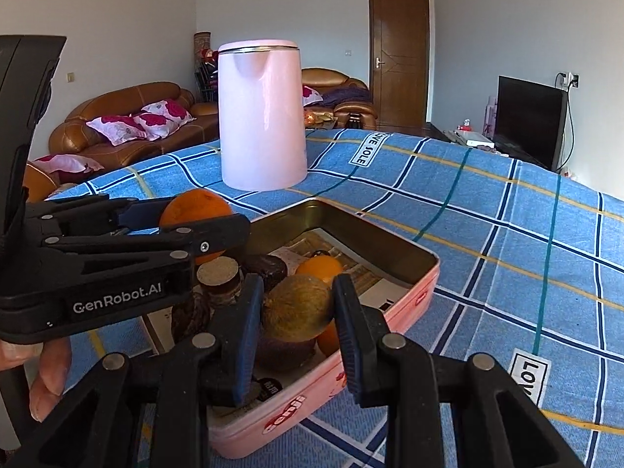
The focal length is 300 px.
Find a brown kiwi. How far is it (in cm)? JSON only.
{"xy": [297, 308], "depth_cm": 10.4}
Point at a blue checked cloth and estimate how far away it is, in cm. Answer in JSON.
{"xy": [514, 269], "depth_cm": 24.8}
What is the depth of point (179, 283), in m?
0.10
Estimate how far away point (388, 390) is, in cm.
6.2
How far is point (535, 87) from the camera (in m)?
1.20
